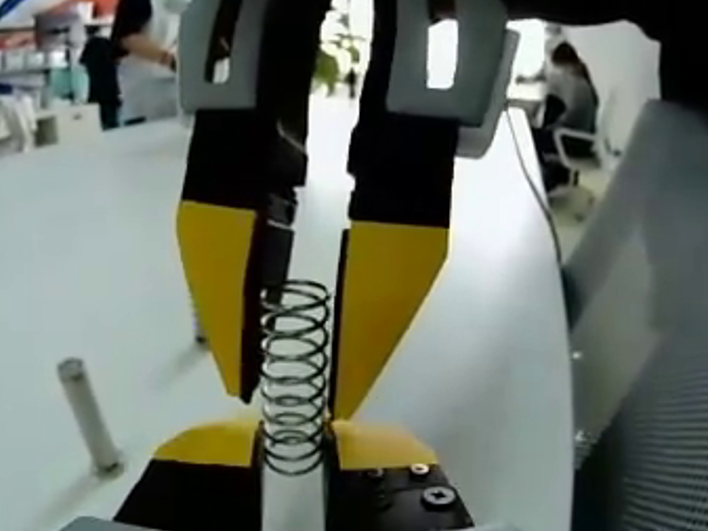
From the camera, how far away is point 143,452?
176 millimetres

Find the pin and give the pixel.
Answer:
(87, 416)

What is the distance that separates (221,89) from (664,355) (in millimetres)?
232

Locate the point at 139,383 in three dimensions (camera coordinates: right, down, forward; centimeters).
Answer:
(-11.6, 6.8, 22.0)

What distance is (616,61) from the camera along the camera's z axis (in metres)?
3.293

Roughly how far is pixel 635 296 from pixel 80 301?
38.5 centimetres

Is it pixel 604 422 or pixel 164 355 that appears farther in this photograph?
pixel 164 355

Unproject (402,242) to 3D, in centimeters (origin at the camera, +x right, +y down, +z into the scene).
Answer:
(1.0, -0.4, 8.8)

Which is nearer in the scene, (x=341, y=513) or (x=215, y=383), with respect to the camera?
(x=341, y=513)

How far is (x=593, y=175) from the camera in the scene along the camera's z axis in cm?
340.8

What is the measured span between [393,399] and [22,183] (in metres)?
0.753

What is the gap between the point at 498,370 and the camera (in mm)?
245

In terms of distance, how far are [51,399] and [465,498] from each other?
211 millimetres

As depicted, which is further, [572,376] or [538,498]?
[572,376]

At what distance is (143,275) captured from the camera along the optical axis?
0.336 metres

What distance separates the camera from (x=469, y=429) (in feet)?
0.667

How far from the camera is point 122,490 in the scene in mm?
154

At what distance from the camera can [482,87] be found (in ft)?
0.279
